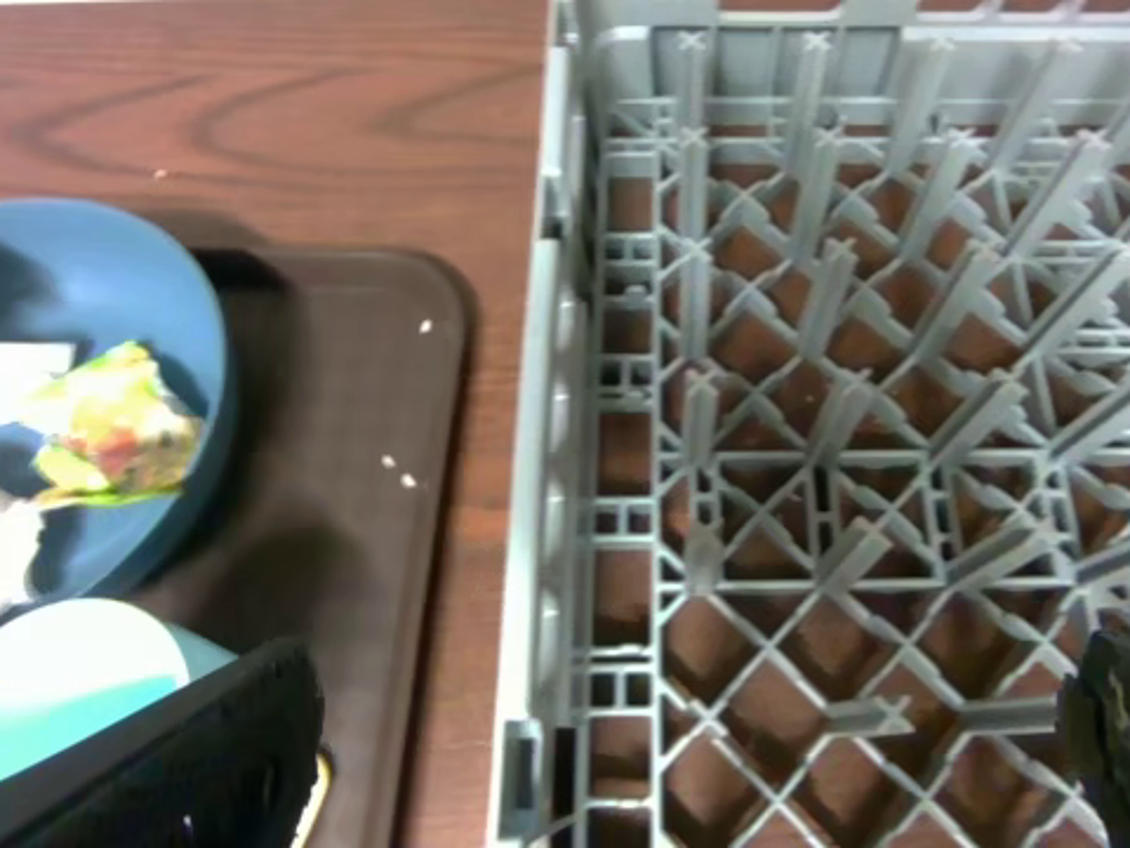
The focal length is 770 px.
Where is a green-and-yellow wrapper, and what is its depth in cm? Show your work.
Location: (121, 432)
Endpoints: (48, 435), (187, 414)
Apparent size = √((187 − 48)² + (435 − 414)²) = 141 px
Actual size ≈ 6.3 cm
Distance from the camera = focal length × actual size / apparent size = 770 × 6.3 / 141 = 34.4 cm
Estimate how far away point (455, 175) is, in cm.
40.5
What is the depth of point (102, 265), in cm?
34.9
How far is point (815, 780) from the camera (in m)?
0.290
